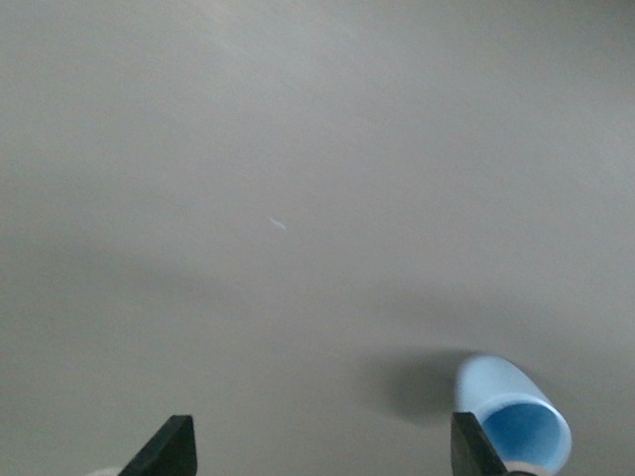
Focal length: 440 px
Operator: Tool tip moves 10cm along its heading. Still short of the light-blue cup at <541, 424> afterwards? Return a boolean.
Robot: True
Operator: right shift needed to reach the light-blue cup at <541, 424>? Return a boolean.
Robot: True
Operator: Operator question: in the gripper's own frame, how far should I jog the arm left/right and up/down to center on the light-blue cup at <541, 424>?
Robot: 17.8cm to the right, 8.9cm down
